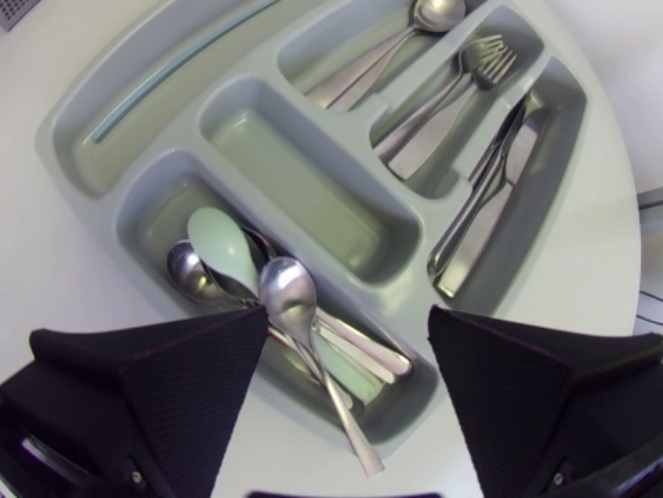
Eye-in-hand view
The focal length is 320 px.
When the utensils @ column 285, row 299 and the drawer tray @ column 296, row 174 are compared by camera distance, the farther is the drawer tray.
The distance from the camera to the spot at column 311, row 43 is 16 cm.
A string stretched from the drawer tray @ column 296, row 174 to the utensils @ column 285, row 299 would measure 7 cm.
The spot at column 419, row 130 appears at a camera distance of 20 cm.
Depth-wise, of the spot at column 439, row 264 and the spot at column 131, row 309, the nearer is the spot at column 131, row 309.
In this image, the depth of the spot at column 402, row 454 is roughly 18 cm.
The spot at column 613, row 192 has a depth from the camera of 28 cm.
